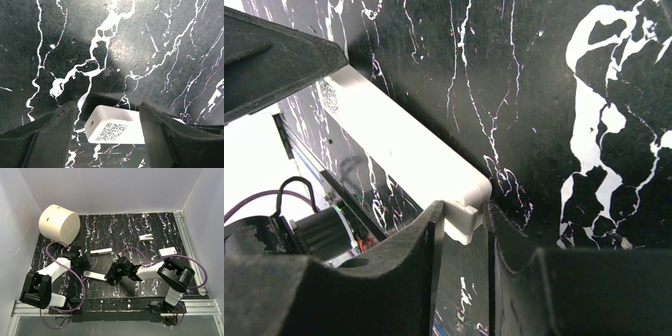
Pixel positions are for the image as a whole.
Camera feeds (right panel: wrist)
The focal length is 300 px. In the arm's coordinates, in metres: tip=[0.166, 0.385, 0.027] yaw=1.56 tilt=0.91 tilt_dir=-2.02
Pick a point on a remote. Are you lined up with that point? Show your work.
Remote: at (405, 150)
Spot straight below the gripper: (462, 207)
Gap right in the image ≈ -0.037 m
Gap up in the image ≈ 0.020 m
Image right, in the arm's axes = (cos(yaw), sin(yaw)) = (cos(1.56), sin(1.56)) = (0.011, 1.000)
Image up, in the arm's axes = (-sin(yaw), cos(yaw)) = (-1.000, 0.011)
Move = gap right × image right + gap up × image up = -0.037 × (0.011, 1.000) + 0.020 × (-1.000, 0.011) = (-0.020, -0.037) m
Goal = tip + move = (0.166, 0.385) + (-0.020, -0.037) = (0.146, 0.348) m
Length of the move = √((-0.020)² + (-0.037)²) = 0.042 m
Lined up (within 0.02 m)? 0.042 ≥ 0.02, so no
